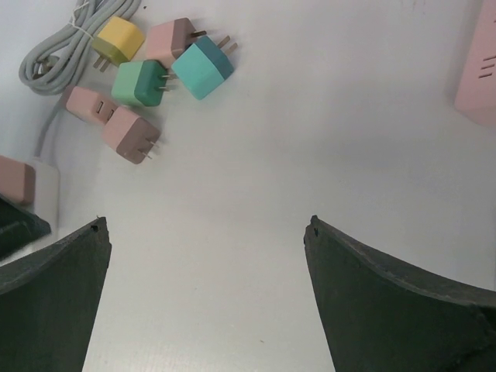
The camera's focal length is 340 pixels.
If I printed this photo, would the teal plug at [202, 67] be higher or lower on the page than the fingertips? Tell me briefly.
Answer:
In the photo, the teal plug at [202, 67] appears higher than the fingertips.
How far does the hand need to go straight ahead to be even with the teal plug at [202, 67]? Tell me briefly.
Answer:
It's 19.3 centimetres.
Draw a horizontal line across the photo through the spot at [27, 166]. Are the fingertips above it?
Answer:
No.
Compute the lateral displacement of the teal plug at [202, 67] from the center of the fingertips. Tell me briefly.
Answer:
Around 0.6 centimetres to the left.
